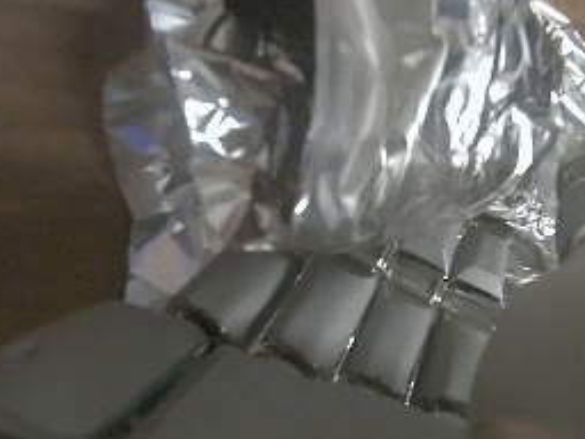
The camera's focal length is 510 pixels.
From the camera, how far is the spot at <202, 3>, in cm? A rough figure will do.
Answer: 10 cm
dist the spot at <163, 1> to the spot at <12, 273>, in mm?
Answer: 78 mm
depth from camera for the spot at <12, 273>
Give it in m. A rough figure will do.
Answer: 0.14 m
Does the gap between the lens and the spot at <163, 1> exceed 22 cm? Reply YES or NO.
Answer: NO
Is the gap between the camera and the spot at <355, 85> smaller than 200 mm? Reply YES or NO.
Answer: YES
